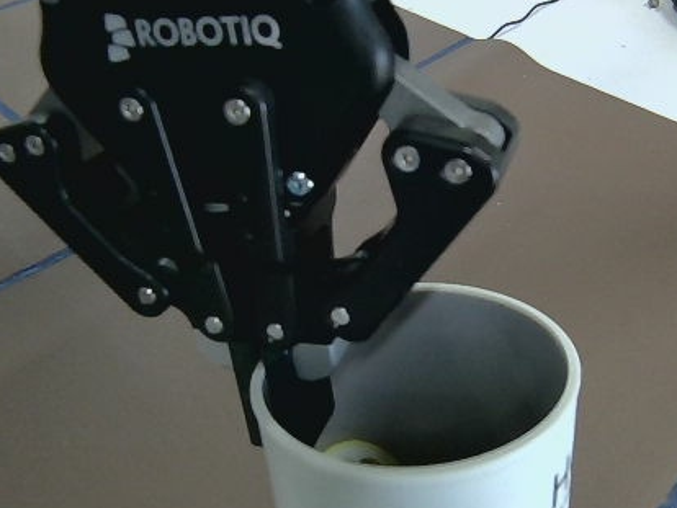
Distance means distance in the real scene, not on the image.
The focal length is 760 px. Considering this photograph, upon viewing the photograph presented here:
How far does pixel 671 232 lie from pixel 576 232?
70 millimetres

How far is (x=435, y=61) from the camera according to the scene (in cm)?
73.2

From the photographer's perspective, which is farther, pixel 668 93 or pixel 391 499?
pixel 668 93

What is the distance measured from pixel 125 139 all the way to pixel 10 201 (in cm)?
45.1

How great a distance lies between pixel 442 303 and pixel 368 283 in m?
0.045

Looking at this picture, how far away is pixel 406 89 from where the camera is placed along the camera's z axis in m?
0.166

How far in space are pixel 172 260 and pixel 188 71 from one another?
0.051 metres

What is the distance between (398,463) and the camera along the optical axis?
242mm

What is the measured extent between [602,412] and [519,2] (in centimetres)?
78.2

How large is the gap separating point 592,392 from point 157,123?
1.132 feet

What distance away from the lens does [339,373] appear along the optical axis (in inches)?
9.54

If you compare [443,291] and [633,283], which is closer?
[443,291]

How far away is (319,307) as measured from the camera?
194 mm

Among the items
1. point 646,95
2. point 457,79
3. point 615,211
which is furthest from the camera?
point 646,95

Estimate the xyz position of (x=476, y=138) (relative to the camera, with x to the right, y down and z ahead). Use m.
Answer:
(0.030, -0.025, 0.162)

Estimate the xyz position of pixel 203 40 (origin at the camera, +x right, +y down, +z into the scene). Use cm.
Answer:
(-2.8, -4.5, 16.2)

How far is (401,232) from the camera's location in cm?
17.5

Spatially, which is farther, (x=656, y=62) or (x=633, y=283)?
(x=656, y=62)

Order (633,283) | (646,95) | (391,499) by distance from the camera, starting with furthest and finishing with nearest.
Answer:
(646,95), (633,283), (391,499)

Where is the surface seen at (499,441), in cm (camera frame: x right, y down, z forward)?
(4.8, 5.6, 22.4)

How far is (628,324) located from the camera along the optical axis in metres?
0.478

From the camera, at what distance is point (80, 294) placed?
51.1 cm

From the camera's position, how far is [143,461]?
1.361ft
